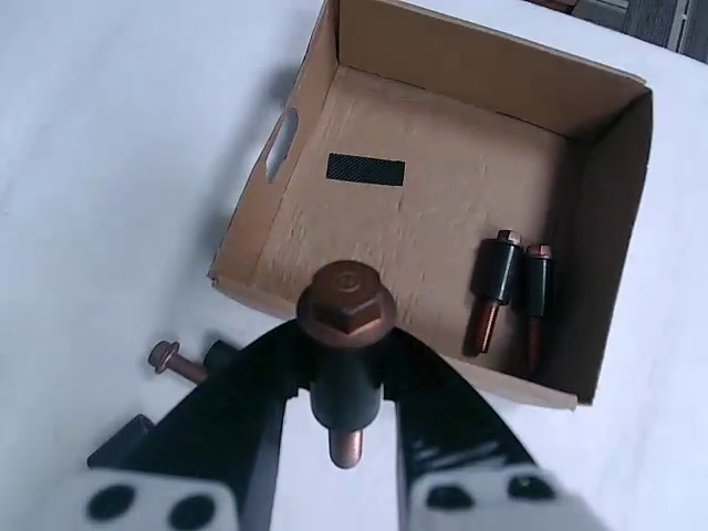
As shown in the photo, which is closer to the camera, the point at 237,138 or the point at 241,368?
the point at 241,368

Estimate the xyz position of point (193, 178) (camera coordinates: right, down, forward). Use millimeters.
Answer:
(-110, -56, 322)

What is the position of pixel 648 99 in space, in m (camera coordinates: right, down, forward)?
(0.158, -0.092, 0.277)

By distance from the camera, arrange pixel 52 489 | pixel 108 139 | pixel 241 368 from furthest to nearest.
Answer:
pixel 108 139 → pixel 52 489 → pixel 241 368

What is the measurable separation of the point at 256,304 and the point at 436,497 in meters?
0.192

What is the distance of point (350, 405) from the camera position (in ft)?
0.414

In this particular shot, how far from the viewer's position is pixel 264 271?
0.305 metres

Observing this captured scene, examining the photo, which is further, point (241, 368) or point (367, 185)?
point (367, 185)

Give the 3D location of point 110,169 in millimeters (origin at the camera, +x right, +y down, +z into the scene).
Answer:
(-163, -62, 321)

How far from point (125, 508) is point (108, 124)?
317 millimetres

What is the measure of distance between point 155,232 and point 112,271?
3.4 centimetres

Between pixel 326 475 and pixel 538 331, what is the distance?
14.6 centimetres

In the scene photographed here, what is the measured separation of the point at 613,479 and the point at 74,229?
353mm

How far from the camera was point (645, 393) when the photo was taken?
11.70 inches

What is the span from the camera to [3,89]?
33.2 cm

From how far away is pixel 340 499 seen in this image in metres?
0.277

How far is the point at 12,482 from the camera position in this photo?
274mm

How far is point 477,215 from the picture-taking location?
31.8 centimetres

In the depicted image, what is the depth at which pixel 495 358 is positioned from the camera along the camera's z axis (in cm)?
29.4

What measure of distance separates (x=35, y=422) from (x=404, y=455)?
279 mm

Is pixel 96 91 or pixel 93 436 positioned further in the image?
pixel 96 91

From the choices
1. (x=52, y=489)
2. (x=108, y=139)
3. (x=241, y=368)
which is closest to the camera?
(x=241, y=368)

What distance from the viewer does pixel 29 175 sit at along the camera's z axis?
318 millimetres
